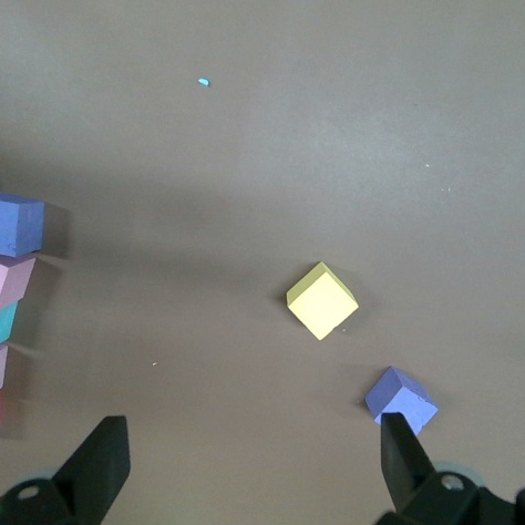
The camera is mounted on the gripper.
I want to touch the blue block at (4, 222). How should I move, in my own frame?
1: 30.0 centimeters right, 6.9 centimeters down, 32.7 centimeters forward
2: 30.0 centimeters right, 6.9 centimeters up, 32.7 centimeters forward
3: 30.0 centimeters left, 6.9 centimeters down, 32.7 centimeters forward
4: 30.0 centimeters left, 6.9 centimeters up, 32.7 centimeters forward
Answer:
4
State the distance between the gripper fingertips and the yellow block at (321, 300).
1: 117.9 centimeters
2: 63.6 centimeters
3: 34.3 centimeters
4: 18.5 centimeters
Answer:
3
